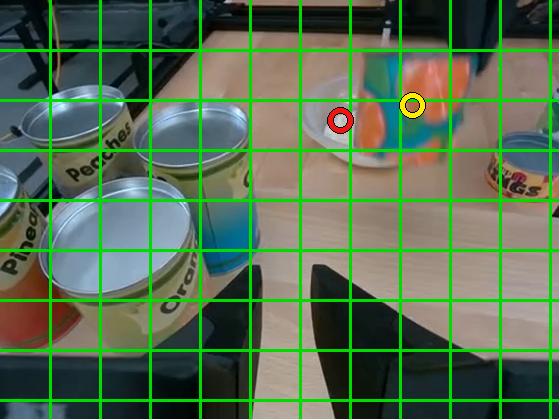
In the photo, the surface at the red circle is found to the right of the gripper.
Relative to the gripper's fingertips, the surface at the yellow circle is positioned 7.7 cm right, 4.1 cm up and 11.3 cm forward.
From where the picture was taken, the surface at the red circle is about 44.1 cm away.
